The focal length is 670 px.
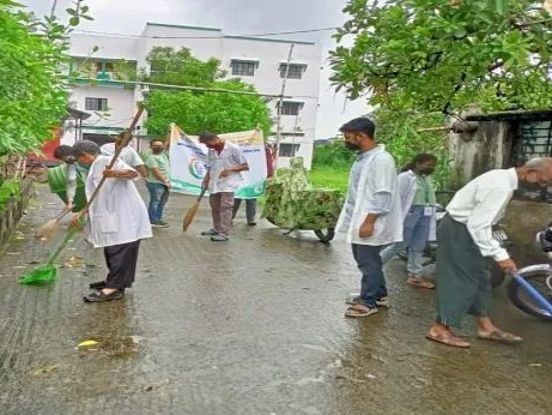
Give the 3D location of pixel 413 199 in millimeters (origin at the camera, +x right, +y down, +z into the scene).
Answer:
(1356, -77, 6704)

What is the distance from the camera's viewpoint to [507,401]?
368 centimetres

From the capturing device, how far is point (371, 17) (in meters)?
5.42

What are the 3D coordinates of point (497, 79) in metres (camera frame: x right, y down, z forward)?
(2.08, -1.20, 6.45)

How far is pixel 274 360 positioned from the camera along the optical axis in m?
4.11

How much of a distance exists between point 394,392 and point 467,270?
4.12 ft

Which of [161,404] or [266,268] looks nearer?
[161,404]

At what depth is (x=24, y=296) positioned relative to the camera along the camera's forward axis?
5.36 meters

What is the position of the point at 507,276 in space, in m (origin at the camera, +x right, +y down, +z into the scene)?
(2.16, 0.65, 6.41)

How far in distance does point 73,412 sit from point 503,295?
14.6ft

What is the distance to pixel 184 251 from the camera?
25.7 ft

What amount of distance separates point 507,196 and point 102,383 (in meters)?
2.73

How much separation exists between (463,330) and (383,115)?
6.75 m

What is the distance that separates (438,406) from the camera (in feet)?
11.7

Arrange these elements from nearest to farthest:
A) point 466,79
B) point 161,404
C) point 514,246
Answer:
point 161,404 → point 466,79 → point 514,246

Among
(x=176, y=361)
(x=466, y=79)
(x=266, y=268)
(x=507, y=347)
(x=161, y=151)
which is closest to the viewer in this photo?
(x=176, y=361)

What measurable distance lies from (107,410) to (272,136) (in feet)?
111

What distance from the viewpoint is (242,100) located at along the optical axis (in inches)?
1171

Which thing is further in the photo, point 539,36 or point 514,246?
point 514,246

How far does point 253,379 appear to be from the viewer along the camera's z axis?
3.76m

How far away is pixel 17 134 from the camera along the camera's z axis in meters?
5.00

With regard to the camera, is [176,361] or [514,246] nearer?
[176,361]

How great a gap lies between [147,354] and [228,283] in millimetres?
2152
